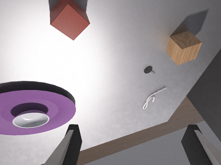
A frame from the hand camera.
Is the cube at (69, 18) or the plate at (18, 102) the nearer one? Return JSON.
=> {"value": "cube"}
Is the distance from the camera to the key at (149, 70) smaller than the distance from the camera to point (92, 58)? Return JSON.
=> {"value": false}
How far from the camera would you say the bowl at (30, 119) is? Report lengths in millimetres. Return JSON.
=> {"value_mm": 405}
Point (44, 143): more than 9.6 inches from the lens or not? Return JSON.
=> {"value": true}
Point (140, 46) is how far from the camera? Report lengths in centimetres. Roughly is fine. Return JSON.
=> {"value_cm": 32}
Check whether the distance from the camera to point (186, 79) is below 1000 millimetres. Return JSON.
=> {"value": true}
